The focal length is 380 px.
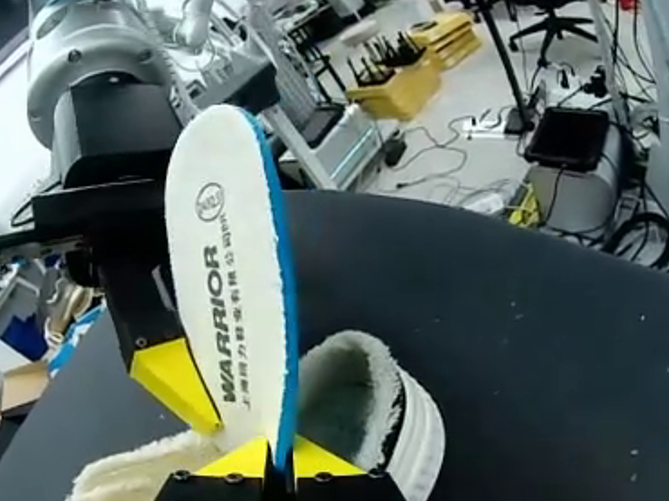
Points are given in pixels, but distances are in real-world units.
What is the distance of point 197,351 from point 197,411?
0.021m

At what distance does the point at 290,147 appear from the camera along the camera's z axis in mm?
1451

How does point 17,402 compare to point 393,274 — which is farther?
point 17,402

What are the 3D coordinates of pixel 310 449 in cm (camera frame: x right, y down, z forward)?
(-0.6, 5.4, 9.4)

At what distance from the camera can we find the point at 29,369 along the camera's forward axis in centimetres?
107.9

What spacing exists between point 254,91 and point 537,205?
0.936 meters

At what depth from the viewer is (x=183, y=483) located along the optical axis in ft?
0.229

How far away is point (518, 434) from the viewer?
0.448ft

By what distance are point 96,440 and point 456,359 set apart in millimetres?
331

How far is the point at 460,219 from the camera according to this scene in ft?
0.800

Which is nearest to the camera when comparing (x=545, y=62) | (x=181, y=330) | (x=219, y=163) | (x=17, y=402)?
(x=219, y=163)

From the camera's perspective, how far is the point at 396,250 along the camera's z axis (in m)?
0.255

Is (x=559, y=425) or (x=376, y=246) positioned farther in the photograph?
(x=376, y=246)

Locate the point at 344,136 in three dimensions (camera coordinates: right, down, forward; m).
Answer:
(0.054, -0.519, 1.689)

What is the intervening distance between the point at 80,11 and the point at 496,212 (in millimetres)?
1306

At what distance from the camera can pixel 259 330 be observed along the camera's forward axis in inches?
3.96

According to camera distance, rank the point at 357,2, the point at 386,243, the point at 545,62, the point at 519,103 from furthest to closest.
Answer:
the point at 357,2
the point at 545,62
the point at 519,103
the point at 386,243

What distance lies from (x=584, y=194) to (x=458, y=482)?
2.927 ft

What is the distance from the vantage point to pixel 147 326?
5.03 inches

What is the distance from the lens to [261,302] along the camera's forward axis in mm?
99

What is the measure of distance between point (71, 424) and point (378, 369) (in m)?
0.400

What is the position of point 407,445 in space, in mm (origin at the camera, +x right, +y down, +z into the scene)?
(24, 57, 103)

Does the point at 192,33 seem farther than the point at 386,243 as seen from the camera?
Yes
